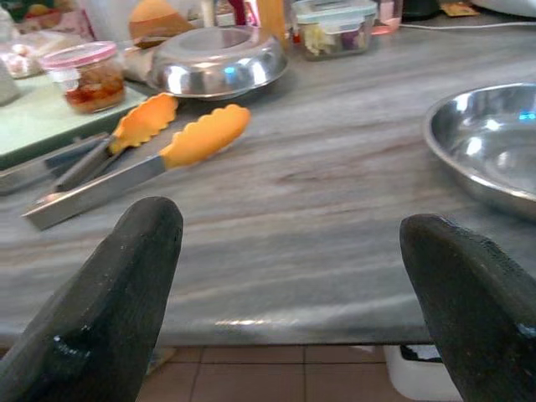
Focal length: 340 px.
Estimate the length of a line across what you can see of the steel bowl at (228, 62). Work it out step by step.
True span ≈ 15.7 cm
Edge pixels: (152, 65), (287, 60)
Span in the image = √((287 − 152)² + (65 − 60)²) = 135 px
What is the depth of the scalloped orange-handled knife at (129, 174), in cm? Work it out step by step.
True span ≈ 19.1 cm
Edge pixels: (34, 224), (250, 113)
Span in the image = √((250 − 34)² + (224 − 113)²) = 243 px
Distance from the camera = focal length × true span / span in the image = 340 × 19.1 / 243 = 26.7 cm
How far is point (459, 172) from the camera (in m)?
0.192
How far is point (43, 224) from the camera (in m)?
0.242
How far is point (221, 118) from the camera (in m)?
0.291
